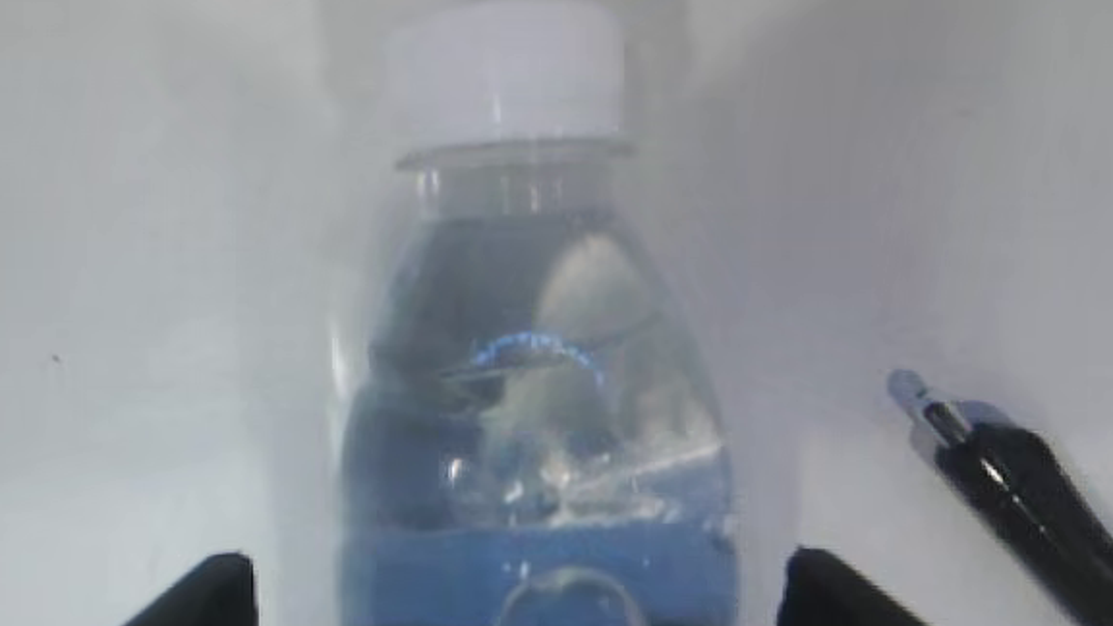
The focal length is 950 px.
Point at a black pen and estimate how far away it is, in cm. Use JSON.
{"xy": [999, 466], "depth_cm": 16.4}
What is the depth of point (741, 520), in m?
0.172
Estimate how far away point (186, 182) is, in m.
0.160
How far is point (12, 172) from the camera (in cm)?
15.9
